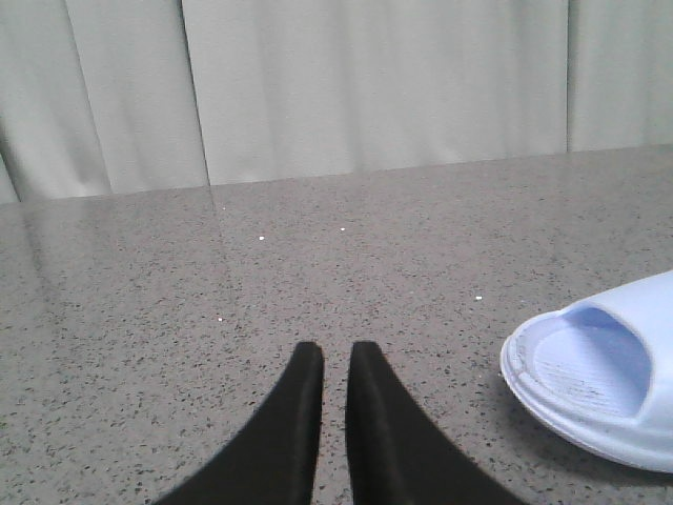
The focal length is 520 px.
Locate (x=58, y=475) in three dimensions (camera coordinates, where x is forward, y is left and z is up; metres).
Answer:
(0.223, 0.119, -0.104)

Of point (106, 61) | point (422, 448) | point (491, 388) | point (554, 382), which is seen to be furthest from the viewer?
point (106, 61)

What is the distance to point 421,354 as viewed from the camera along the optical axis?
279 millimetres

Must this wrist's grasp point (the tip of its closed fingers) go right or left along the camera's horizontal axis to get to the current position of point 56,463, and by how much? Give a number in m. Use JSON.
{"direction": "left", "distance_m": 0.123}

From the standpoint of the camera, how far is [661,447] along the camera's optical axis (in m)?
0.183

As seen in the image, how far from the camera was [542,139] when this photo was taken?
0.622 meters

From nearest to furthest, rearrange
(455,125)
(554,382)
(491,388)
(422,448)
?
(422,448)
(554,382)
(491,388)
(455,125)

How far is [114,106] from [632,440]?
562mm

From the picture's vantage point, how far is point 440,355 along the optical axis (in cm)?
27.6

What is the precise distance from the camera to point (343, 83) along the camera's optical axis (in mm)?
595

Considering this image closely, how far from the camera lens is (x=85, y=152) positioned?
597 millimetres

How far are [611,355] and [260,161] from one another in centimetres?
45.6

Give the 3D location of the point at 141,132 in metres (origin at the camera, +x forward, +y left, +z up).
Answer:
(0.588, 0.221, 0.112)

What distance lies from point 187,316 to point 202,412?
101 millimetres

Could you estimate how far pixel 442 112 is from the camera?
60.7cm

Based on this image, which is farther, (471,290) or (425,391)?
(471,290)

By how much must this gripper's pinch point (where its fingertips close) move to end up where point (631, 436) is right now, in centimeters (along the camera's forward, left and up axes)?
(7.0, -10.5, -4.0)

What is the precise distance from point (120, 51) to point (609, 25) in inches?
20.80

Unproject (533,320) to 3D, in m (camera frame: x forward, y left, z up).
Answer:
(0.255, -0.096, -0.043)

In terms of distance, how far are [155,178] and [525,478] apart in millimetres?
526

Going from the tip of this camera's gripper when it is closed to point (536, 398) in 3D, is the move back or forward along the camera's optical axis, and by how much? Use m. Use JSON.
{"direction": "forward", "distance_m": 0.089}

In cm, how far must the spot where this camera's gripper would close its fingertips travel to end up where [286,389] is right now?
2.9

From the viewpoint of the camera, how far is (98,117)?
1.889 ft

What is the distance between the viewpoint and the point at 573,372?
0.225 m

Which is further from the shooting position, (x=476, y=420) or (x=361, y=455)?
(x=476, y=420)

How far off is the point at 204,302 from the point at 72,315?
0.091 metres

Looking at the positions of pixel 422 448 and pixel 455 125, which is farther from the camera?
pixel 455 125
